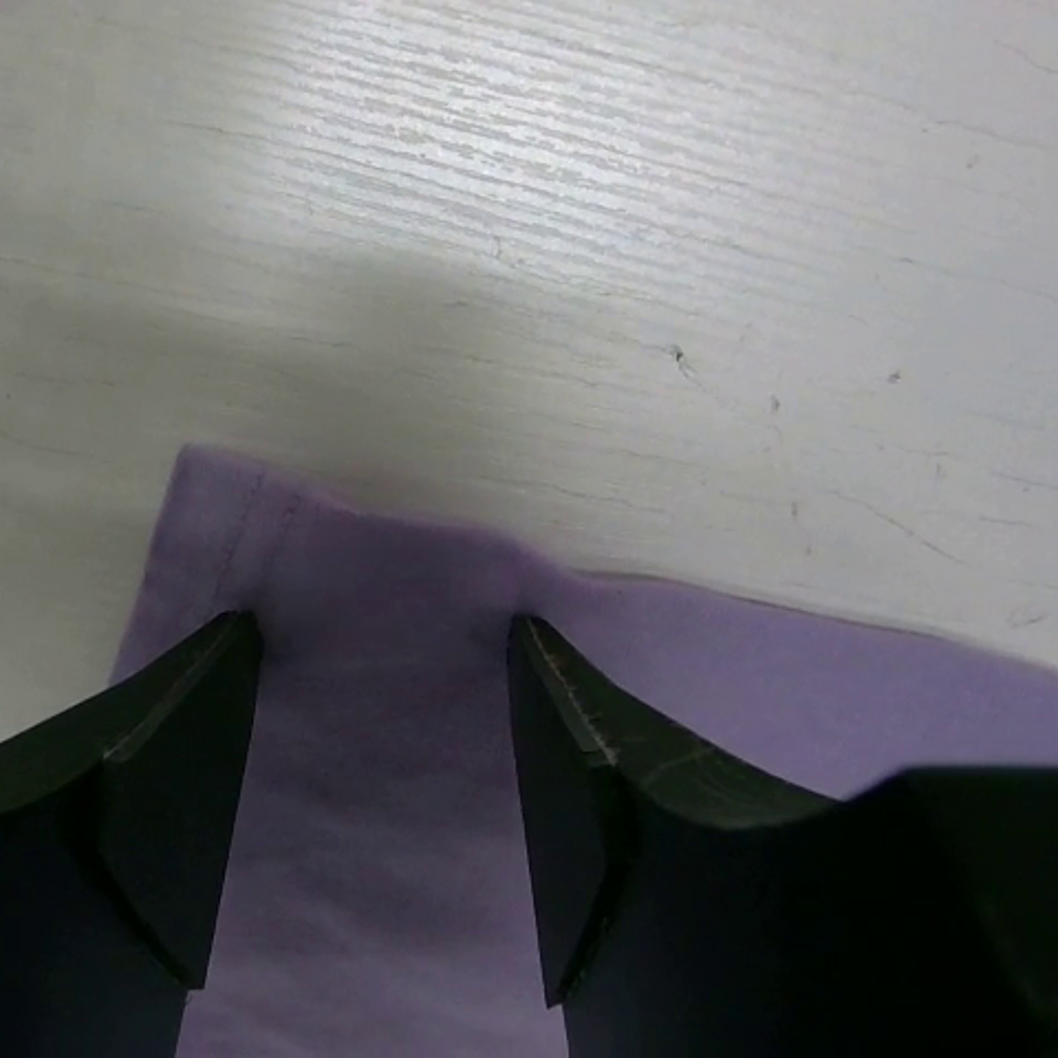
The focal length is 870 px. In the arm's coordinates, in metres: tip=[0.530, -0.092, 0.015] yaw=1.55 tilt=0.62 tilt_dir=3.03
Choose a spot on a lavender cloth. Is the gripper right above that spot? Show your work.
Lavender cloth: at (375, 931)
Spot straight below the gripper: (379, 630)
Gap right in the image ≈ -0.002 m
Gap up in the image ≈ -0.066 m
Image right, in the arm's axes = (cos(yaw), sin(yaw)) = (cos(1.55), sin(1.55)) = (0.021, 1.000)
Image up, in the arm's axes = (-sin(yaw), cos(yaw)) = (-1.000, 0.021)
Move = gap right × image right + gap up × image up = -0.002 × (0.021, 1.000) + (-0.066) × (-1.000, 0.021) = (0.066, -0.003) m
Goal = tip + move = (0.530, -0.092) + (0.066, -0.003) = (0.596, -0.095) m
Length of the move = √(0.066² + (-0.003)²) = 0.066 m
Lined up (within 0.02 m)? 0.066 ≥ 0.02, so no
